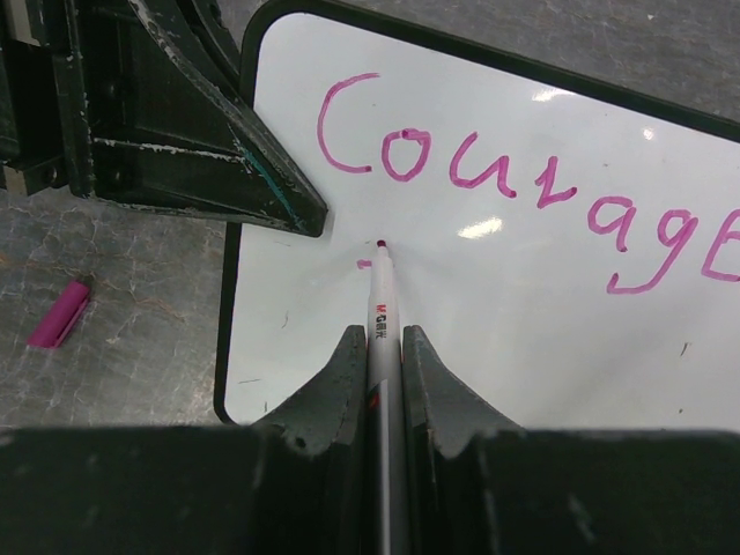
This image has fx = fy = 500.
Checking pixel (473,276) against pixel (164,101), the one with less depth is pixel (164,101).
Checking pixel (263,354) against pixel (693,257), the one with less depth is pixel (693,257).
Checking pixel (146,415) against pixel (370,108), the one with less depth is pixel (370,108).
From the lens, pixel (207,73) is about 16.1 centimetres away.
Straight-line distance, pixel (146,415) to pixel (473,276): 20.4 centimetres.
